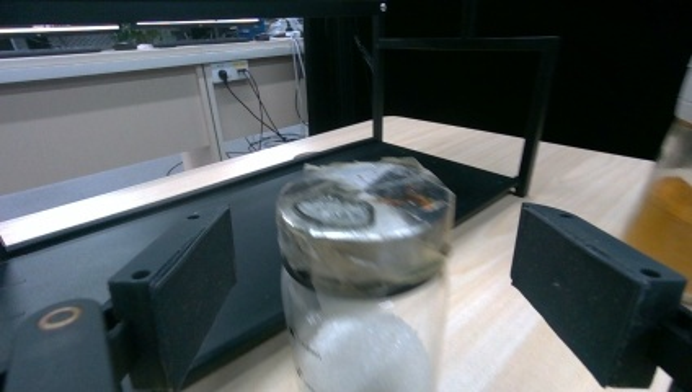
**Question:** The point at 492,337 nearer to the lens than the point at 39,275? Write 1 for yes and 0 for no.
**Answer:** 1

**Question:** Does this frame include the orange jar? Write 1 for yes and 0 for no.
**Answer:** 1

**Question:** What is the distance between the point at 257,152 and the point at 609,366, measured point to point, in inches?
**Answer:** It comes to 21.2 inches.

